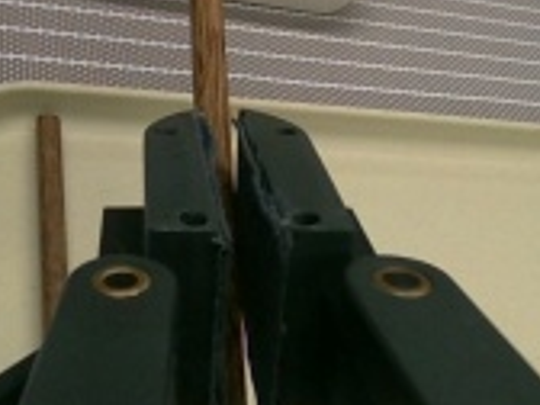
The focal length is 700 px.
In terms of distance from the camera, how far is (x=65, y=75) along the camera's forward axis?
0.689 ft

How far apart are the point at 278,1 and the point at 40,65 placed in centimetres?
10.2

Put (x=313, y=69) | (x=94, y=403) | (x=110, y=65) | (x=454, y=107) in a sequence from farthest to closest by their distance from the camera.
(x=454, y=107) > (x=313, y=69) > (x=110, y=65) > (x=94, y=403)

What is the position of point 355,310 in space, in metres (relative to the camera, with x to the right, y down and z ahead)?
(0.008, 0.011, 0.074)

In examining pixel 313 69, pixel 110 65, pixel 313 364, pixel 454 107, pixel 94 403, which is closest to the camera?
pixel 94 403

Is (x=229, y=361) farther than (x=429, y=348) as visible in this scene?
Yes

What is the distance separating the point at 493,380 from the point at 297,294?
0.02 meters

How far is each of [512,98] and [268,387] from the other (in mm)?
245

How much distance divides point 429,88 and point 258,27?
72 mm

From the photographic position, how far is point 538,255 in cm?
24.8

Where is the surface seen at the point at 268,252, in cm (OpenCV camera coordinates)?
(-0.1, 0.6, 8.5)

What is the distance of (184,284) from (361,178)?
0.16 m

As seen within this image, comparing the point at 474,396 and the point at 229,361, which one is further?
the point at 229,361

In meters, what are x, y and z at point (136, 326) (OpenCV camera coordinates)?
(-0.013, 0.012, 0.066)

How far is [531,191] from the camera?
267 mm

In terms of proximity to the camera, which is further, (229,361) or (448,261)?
(448,261)

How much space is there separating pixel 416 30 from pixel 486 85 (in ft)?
0.12

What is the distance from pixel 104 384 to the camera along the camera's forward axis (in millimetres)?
58

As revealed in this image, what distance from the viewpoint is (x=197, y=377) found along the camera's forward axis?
8.4cm

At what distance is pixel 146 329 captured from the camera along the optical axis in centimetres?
6.6

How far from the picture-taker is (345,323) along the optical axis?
0.254 ft

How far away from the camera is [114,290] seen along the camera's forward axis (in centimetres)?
7.0

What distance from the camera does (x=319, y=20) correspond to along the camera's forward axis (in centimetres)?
28.1
